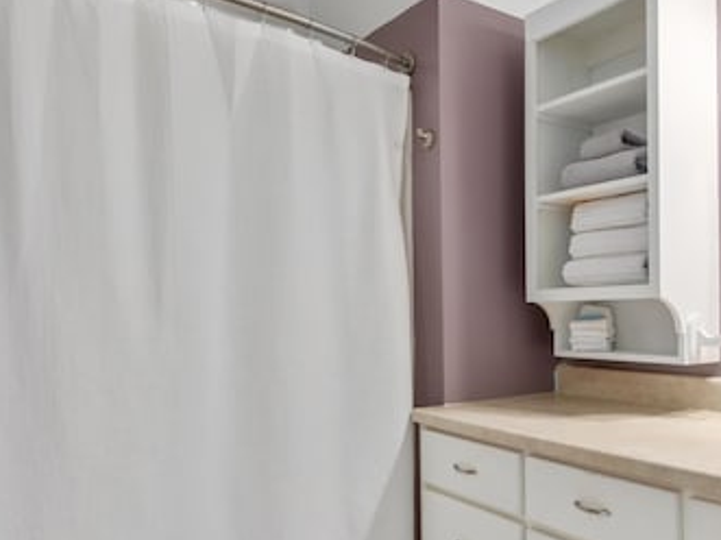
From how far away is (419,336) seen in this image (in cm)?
190

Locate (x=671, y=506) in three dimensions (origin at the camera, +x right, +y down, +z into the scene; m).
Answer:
(0.57, 0.43, 1.01)

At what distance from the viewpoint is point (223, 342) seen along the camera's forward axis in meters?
1.58

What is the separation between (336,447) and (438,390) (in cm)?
35

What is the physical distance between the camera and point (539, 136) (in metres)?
1.80

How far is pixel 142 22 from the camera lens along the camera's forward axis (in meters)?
1.55

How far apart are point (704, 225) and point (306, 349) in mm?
1120

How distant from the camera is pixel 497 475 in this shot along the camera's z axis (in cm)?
144

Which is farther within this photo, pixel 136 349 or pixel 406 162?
pixel 406 162

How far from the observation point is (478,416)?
1.59 metres

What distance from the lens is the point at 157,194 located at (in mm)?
1538

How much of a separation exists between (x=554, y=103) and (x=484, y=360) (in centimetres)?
80

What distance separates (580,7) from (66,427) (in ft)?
5.37

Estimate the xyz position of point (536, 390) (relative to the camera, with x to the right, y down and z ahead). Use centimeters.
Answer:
(61, 41, 198)

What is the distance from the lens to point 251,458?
1578 millimetres

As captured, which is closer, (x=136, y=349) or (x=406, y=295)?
(x=136, y=349)

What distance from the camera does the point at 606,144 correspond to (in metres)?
1.66

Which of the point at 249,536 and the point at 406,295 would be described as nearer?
the point at 249,536

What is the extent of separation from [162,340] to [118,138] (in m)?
0.46

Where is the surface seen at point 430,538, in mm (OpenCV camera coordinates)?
(207, 781, 1705)

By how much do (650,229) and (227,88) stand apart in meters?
1.12
